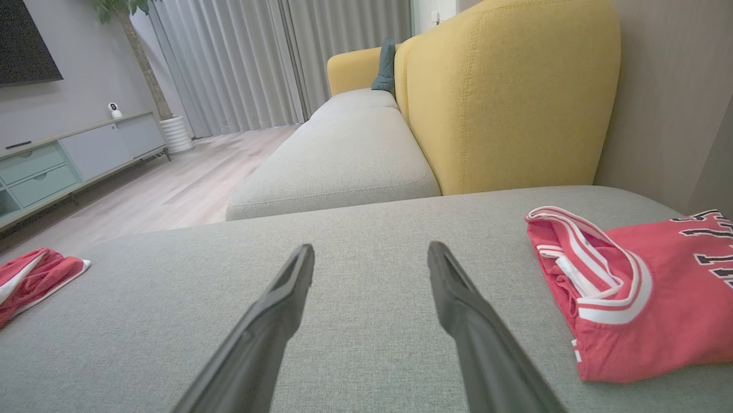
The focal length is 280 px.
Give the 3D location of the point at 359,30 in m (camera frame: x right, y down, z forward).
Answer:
(-0.080, -2.314, 3.234)

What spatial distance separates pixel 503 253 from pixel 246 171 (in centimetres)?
216.4

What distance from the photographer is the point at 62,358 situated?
0.964 ft

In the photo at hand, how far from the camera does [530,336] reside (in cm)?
23.9

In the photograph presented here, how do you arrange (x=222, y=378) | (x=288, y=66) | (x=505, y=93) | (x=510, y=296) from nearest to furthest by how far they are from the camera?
(x=222, y=378) < (x=510, y=296) < (x=505, y=93) < (x=288, y=66)

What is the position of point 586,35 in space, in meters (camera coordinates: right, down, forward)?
(0.374, -0.330, 0.459)

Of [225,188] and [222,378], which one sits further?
[225,188]

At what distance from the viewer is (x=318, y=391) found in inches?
8.98

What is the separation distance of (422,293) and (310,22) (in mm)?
3882

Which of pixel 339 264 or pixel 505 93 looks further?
pixel 505 93

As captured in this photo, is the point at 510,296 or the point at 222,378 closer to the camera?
the point at 222,378

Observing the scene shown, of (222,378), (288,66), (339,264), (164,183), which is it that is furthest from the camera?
(288,66)

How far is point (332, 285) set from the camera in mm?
321

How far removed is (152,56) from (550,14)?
4.206m

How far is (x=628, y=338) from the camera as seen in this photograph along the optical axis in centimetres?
19.6

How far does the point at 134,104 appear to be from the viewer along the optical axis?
2.896m

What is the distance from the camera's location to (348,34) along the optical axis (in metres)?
3.255

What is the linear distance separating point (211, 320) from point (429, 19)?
8.875 ft

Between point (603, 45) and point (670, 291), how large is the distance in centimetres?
47.4

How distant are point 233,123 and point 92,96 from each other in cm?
151.4

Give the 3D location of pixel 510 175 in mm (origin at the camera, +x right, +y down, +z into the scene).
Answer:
(300, -114, 585)

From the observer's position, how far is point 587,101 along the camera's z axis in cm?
50.6

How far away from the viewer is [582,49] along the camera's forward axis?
1.532ft
